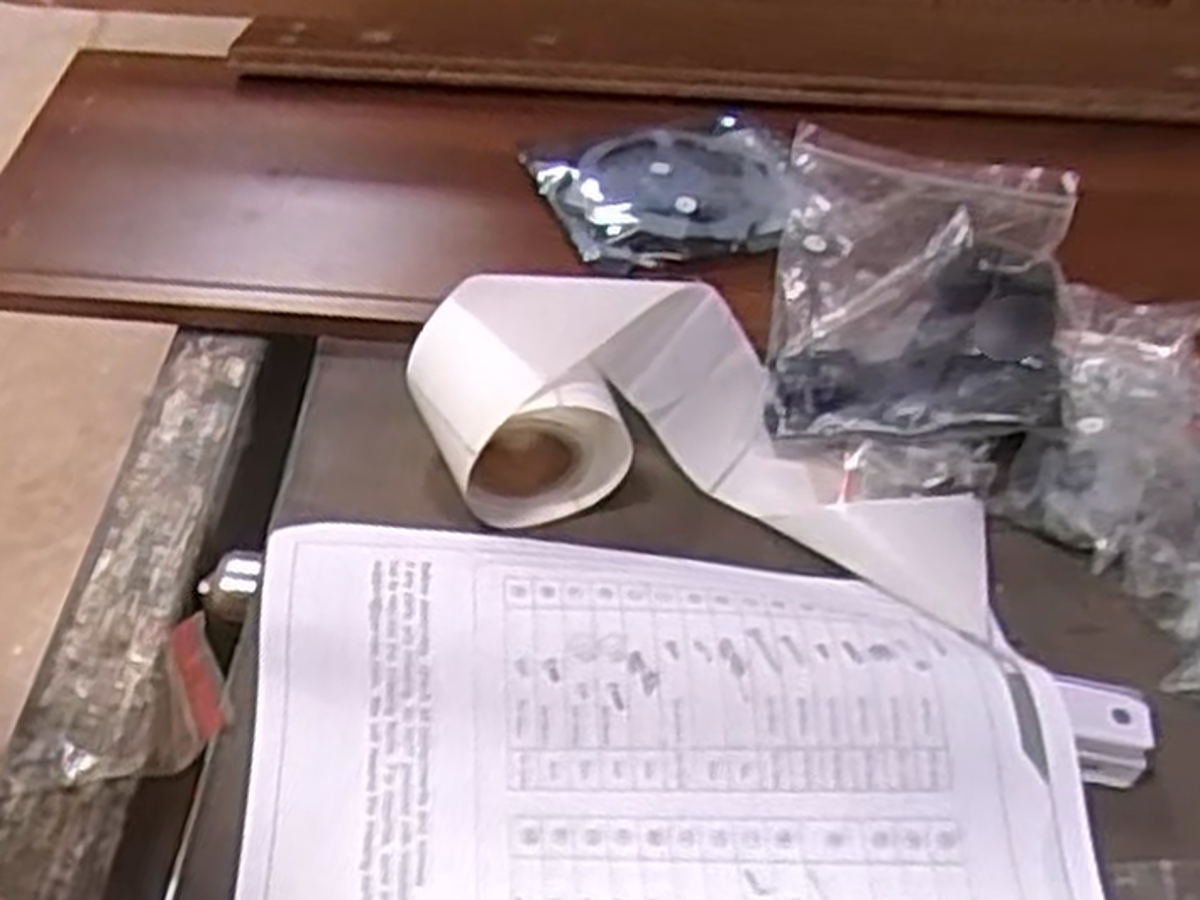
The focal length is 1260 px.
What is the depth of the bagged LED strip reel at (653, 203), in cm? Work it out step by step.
Edges: (536, 192), (787, 157)
Real size ~ 13.3 cm
Size in the image = sqrt((787 - 536)**2 + (192 - 157)**2) = 253 px
Distance from the camera = focal length * real size / size in the image = 1260 * 13.3 / 253 = 66.2 cm
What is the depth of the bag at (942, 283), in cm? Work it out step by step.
Edges: (813, 124), (813, 441)
Real size ~ 14.7 cm
Size in the image = 441 - 124 = 317 px
Distance from the camera = focal length * real size / size in the image = 1260 * 14.7 / 317 = 58.4 cm
